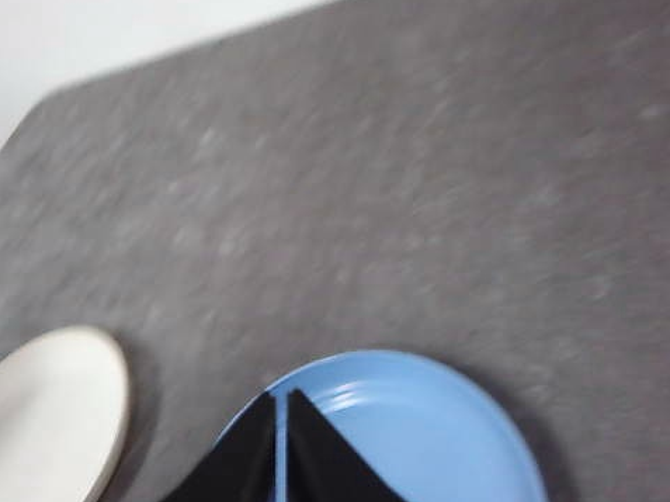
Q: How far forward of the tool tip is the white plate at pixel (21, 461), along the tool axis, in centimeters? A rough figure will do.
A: 30 centimeters.
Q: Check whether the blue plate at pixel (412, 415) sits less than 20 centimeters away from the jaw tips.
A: No.
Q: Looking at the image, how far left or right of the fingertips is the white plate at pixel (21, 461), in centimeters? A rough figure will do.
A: Left: 20 centimeters.
